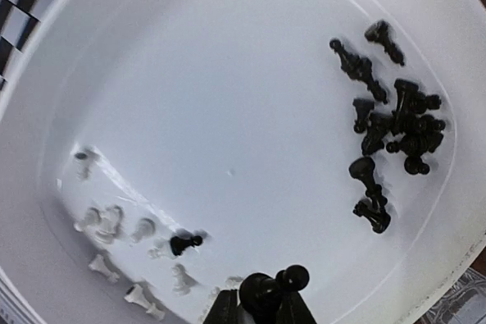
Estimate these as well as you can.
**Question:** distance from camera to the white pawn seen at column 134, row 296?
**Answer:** Roughly 0.203m.

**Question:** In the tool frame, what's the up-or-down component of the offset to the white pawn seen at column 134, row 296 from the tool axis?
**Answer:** 0.105m down.

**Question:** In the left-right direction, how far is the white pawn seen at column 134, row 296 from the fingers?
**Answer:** 0.105m left.

